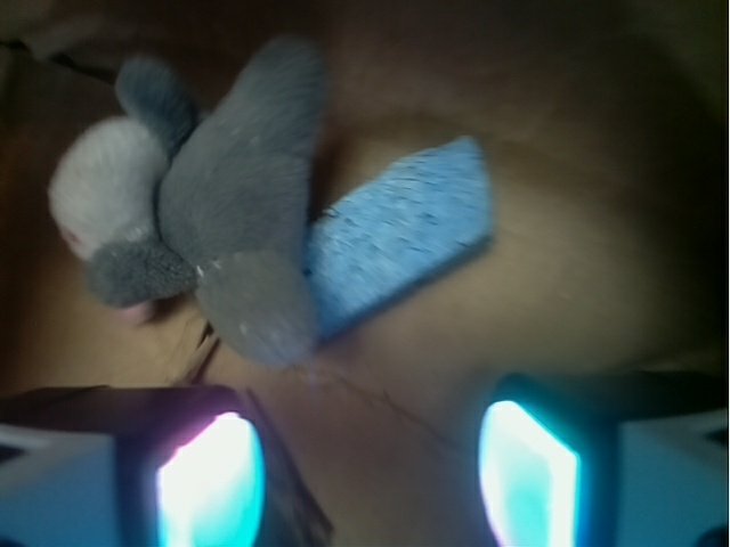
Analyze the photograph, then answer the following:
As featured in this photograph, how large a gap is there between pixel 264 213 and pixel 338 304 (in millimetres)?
31

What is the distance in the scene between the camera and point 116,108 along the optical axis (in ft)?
0.385

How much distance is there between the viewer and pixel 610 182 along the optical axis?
95mm

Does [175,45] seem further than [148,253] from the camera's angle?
Yes

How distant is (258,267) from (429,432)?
2.81 inches

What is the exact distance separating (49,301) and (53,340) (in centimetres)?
1.4

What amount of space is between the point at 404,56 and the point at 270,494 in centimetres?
13.1

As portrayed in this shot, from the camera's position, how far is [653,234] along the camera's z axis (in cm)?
9.5

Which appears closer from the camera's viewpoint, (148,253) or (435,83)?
(148,253)

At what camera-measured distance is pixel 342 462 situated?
0.112 meters

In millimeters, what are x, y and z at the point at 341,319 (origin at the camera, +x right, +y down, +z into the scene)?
(-1, 10, 95)

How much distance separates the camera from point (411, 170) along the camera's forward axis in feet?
0.286

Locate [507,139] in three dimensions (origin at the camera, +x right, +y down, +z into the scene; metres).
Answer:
(0.042, -0.037, 0.097)

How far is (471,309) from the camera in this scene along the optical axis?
4.14 inches

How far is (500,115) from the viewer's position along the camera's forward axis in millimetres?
95

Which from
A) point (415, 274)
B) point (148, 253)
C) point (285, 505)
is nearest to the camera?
point (148, 253)

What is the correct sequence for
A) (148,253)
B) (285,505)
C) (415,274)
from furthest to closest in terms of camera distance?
1. (285,505)
2. (415,274)
3. (148,253)

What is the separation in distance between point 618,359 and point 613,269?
0.025 meters

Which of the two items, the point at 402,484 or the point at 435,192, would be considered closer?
the point at 435,192

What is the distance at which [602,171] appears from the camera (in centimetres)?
9.5

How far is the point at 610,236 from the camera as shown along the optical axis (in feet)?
0.319

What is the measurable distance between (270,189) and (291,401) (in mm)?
69

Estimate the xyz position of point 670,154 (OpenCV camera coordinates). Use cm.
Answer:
(8.5, -3.3, 9.1)
